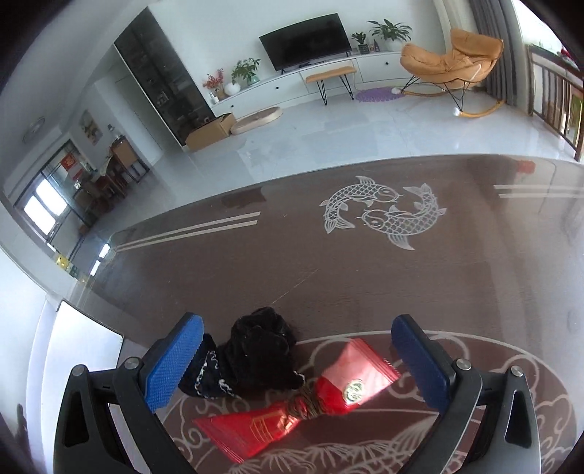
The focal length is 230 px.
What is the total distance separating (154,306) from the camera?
0.223 m

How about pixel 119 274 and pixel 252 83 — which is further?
pixel 252 83

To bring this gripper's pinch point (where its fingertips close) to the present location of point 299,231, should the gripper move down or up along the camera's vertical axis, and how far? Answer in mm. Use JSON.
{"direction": "up", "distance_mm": 54}

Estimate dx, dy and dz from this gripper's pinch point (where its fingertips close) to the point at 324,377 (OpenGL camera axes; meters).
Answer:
(0.013, -0.028, 0.029)

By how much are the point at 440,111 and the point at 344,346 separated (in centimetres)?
189.9

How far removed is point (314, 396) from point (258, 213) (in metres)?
0.196

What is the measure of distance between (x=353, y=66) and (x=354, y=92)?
30.3 centimetres

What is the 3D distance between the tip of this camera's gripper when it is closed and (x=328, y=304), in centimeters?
3.2

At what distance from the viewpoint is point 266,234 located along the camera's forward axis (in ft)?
0.722

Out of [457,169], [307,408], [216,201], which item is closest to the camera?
[307,408]

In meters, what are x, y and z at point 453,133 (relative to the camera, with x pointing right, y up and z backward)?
(1.003, 0.741, -1.015)

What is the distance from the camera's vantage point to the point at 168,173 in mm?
2632

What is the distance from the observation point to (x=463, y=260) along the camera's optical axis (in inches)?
5.10

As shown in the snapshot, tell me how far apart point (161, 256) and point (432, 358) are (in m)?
0.324

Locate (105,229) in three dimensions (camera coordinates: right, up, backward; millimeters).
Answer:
(-3127, 339, -2695)

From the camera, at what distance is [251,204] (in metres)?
0.263

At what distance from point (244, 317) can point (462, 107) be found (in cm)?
192.9

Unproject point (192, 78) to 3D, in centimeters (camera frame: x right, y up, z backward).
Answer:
(-129.9, 216.6, -199.8)

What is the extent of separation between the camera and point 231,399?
13.1 cm

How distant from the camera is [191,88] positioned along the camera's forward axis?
7.080ft

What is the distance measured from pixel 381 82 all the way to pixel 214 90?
2.031 meters

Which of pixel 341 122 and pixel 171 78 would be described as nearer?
pixel 341 122

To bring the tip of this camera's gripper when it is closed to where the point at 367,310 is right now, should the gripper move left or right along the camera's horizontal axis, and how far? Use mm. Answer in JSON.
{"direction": "right", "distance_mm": 46}

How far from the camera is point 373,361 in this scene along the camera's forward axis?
3.86 inches

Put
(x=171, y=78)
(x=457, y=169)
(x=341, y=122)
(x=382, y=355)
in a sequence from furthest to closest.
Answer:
1. (x=171, y=78)
2. (x=341, y=122)
3. (x=457, y=169)
4. (x=382, y=355)

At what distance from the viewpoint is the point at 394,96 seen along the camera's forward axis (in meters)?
1.583

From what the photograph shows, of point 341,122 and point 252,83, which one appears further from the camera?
point 252,83
